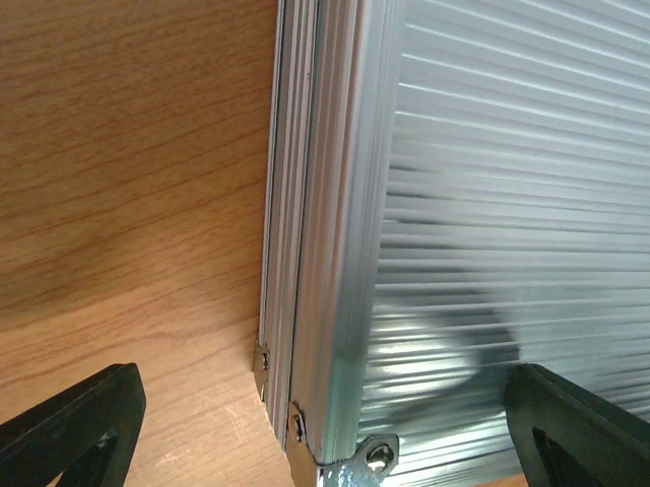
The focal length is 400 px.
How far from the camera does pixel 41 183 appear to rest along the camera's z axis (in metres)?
0.106

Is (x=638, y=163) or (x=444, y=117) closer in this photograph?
(x=444, y=117)

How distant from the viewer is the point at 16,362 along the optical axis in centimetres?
11.2

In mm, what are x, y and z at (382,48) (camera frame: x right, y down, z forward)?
(10, -34, 67)

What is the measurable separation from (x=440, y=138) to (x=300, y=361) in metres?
0.053

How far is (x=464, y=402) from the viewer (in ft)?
0.293

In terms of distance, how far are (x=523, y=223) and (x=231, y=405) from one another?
11.0 centimetres

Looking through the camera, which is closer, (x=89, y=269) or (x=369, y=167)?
(x=369, y=167)

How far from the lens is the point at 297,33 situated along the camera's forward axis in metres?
0.085

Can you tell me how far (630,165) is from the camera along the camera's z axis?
0.313 ft

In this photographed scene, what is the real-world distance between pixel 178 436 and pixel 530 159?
0.441ft

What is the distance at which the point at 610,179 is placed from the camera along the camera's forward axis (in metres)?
0.094

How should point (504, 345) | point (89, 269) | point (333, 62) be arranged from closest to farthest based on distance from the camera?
point (333, 62) → point (504, 345) → point (89, 269)

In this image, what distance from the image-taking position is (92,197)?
0.365 ft

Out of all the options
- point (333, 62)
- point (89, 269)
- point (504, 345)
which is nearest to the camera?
point (333, 62)

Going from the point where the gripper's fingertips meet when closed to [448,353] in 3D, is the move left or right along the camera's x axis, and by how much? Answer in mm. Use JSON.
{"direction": "right", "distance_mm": 27}

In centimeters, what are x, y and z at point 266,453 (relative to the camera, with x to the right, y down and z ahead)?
(-2.0, 7.7, 14.7)

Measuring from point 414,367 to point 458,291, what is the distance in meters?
0.018

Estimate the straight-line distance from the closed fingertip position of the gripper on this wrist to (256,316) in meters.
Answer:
0.047

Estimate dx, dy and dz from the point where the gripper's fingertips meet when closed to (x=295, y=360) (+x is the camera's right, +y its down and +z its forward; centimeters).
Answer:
(-0.6, -0.9, -0.9)

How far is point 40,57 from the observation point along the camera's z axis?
10.1 cm

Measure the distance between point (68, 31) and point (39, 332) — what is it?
0.083 metres

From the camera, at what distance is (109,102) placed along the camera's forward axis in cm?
10.8

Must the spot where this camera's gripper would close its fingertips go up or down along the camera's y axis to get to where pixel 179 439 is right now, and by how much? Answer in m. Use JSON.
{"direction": "down", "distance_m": 0.032}

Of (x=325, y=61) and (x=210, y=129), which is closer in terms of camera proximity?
(x=325, y=61)

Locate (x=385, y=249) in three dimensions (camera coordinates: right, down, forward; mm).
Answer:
(12, 1, 76)

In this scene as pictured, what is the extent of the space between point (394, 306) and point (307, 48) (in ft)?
0.179
